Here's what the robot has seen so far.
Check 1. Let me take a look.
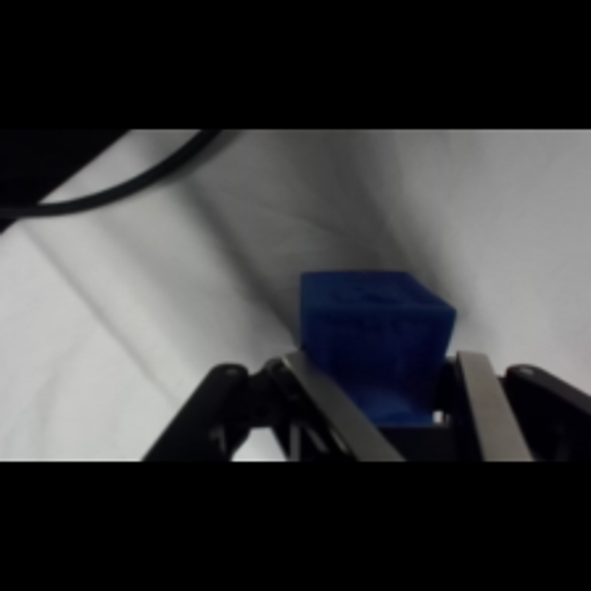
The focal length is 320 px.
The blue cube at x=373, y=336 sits 4.5 inches from the camera.
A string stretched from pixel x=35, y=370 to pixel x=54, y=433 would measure 1.9 inches.
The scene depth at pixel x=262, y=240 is 6.6 inches.
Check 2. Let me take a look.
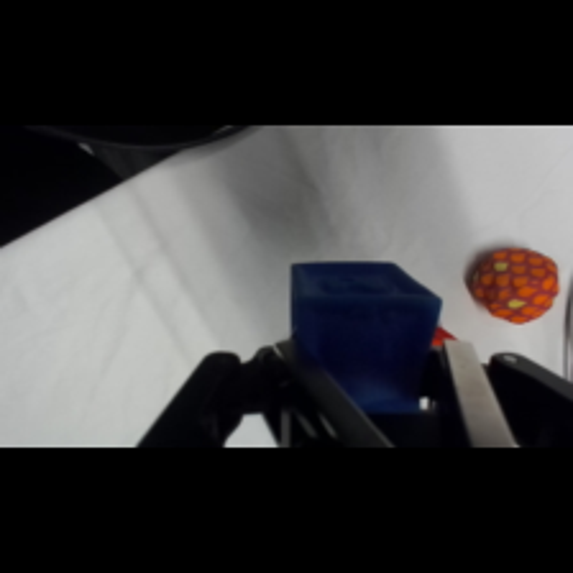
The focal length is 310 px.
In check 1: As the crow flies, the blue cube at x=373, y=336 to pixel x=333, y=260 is 2.5 inches.
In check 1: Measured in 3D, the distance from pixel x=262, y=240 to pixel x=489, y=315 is 5.1 inches.
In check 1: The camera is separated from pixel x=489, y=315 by 6.9 inches.
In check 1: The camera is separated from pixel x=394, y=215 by 6.3 inches.
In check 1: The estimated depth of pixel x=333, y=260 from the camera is 6.6 inches.
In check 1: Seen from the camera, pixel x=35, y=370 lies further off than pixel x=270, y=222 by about 1.3 inches.
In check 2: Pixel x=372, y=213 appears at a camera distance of 12.2 inches.
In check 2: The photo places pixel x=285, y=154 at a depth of 11.8 inches.
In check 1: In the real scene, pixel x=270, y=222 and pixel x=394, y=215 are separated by 2.5 inches, point to point.
